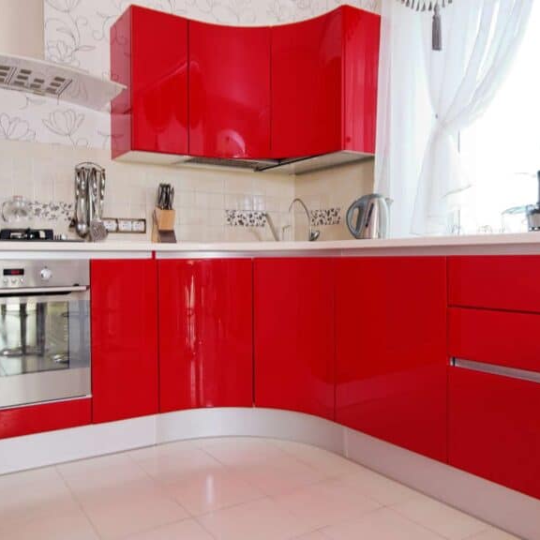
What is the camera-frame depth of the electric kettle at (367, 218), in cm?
253.7
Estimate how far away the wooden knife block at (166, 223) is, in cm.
291.0
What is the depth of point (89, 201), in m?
2.77
